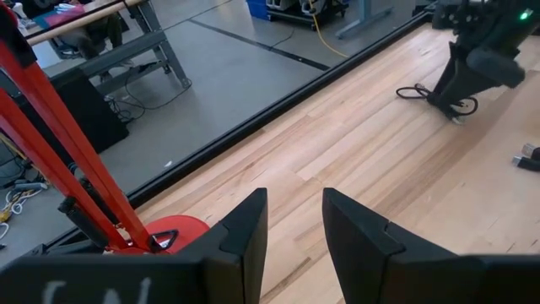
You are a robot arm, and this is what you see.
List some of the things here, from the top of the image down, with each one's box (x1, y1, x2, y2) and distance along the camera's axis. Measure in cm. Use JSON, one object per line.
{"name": "black box", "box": [15, 68, 129, 166], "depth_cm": 217.6}
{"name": "white cable", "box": [11, 190, 42, 214], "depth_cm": 199.0}

